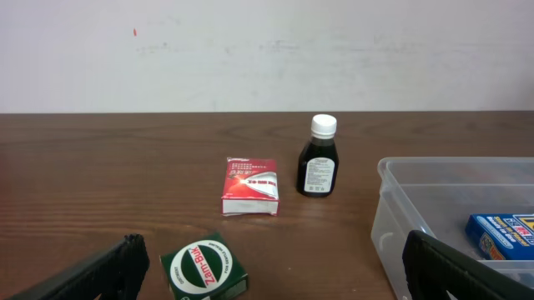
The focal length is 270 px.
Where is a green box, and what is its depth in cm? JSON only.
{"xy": [204, 271], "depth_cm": 24.1}
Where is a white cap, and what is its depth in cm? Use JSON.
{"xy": [323, 121], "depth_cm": 32.7}
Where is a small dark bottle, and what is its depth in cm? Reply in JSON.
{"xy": [318, 158], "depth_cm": 34.1}
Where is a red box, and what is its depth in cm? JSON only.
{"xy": [251, 182], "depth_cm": 34.4}
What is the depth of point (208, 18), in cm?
50.6
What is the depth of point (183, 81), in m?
0.563
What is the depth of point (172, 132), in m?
0.521
